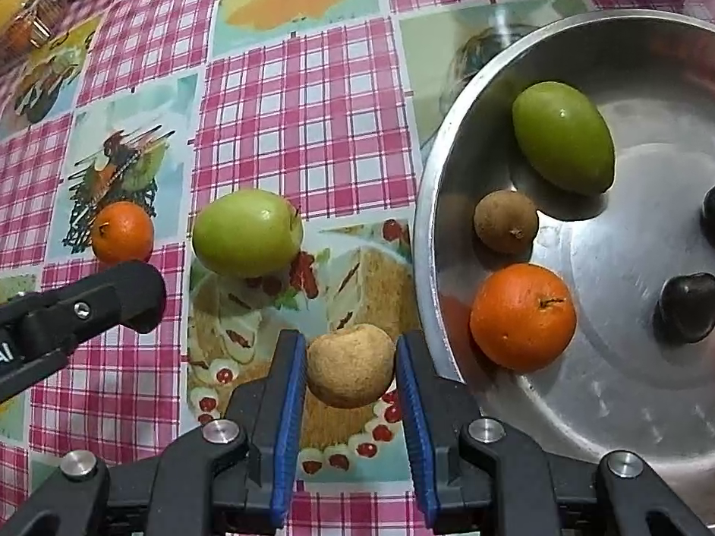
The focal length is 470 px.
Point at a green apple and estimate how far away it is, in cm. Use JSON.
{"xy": [248, 234], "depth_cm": 19.0}
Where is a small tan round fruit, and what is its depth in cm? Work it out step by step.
Position in the image: (505, 218)
Endpoints: (505, 190), (505, 253)
Apparent span = 253 − 190 = 63 px
Real span ≈ 2.5 cm
Depth = focal length × real span ÷ apparent span = 470 × 2.5 ÷ 63 = 18.7 cm
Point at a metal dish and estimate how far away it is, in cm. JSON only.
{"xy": [695, 108], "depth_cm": 18.4}
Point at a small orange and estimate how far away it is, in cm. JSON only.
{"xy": [522, 313], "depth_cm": 14.9}
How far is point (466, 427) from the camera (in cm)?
8.0
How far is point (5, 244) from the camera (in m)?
0.288
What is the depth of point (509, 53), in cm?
19.0
